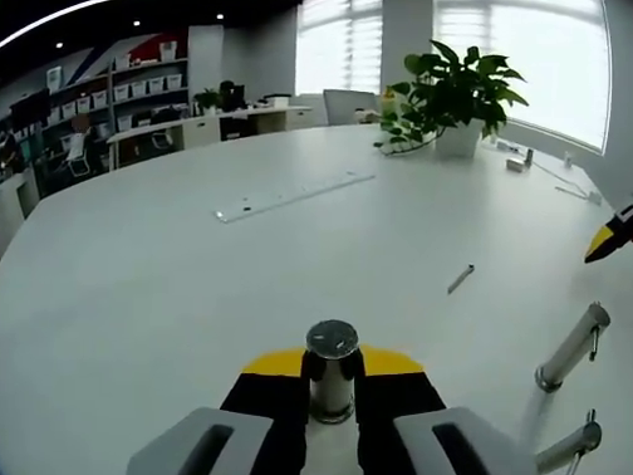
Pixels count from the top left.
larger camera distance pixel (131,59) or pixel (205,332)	pixel (131,59)
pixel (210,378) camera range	13.9 cm
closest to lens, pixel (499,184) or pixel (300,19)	pixel (499,184)
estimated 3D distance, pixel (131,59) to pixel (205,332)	546.5 cm
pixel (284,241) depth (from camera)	27.8 cm
